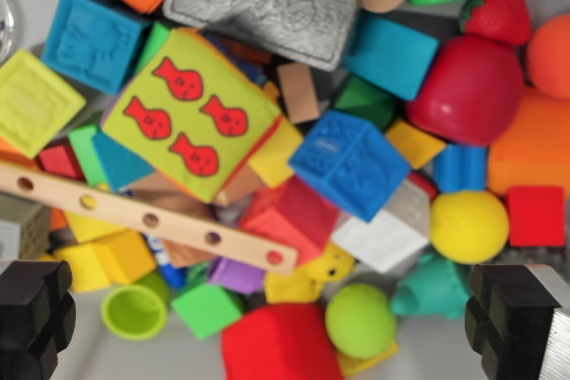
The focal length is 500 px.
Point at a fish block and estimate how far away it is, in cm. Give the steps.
Position in the image: (191, 109)
Endpoints: (138, 73), (246, 159)
Size in the image = √((246 − 138)² + (159 − 73)²) = 138 px
True size ≈ 8.0 cm
Distance from the camera = focal length × true size / size in the image = 500 × 8.0 / 138 = 29.0 cm
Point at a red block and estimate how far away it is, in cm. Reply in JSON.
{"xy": [282, 346], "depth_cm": 40.3}
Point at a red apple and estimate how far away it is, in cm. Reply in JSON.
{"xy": [465, 90], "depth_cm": 34.0}
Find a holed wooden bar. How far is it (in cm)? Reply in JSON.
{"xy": [128, 212], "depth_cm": 39.5}
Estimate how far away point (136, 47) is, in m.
0.357
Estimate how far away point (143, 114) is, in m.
0.288
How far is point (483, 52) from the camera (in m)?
0.344
